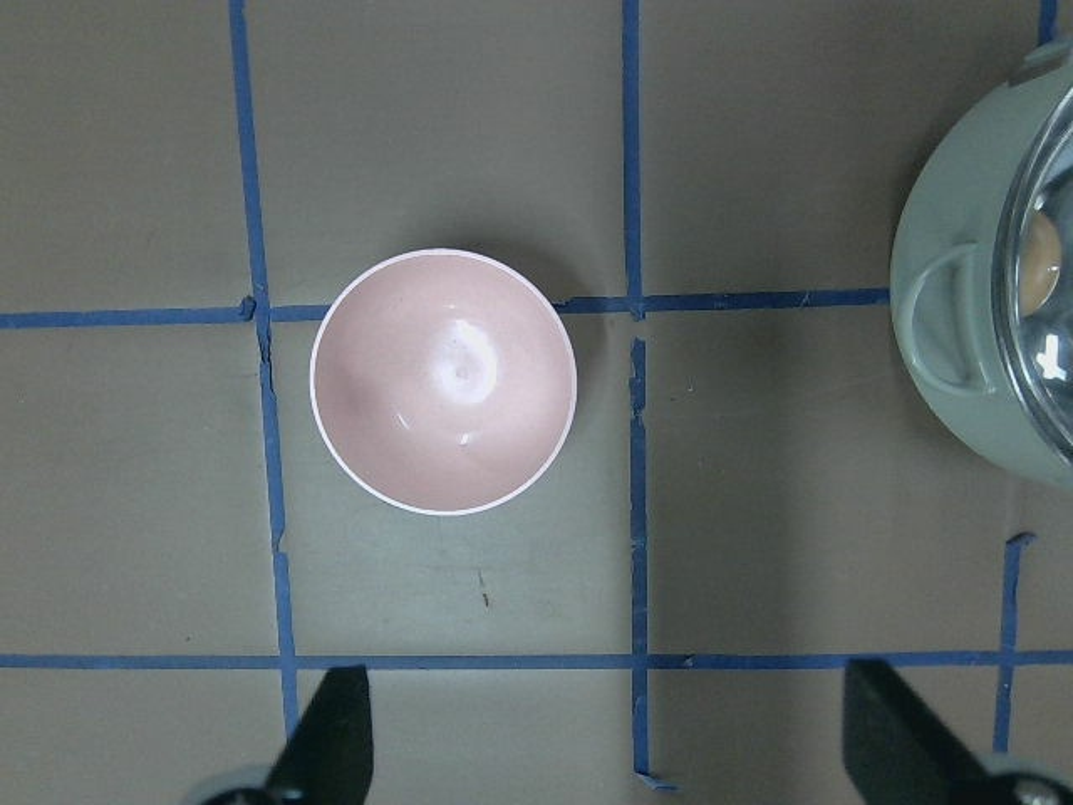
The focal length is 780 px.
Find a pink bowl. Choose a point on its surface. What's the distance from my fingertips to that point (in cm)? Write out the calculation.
Where the fingertips would meet: pixel (601, 683), depth ≈ 16.0 cm
Pink bowl: pixel (445, 373), depth ≈ 48.8 cm
Ahead = object depth - fingertip depth = 48.8 - 16.0 = 32.8 cm
Right of the fingertips ≈ -7.4 cm
Down from the fingertips ≈ -7.6 cm
Total distance = sqrt(ahead^2 + right^2 + down^2) = sqrt(32.8^2 + (-7.4)^2 + (-7.6)^2) = 34.5 cm
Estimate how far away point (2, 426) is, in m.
0.518
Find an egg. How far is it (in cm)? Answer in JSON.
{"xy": [1041, 252], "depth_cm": 39.9}
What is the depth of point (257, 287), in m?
0.496
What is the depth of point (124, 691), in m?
0.542
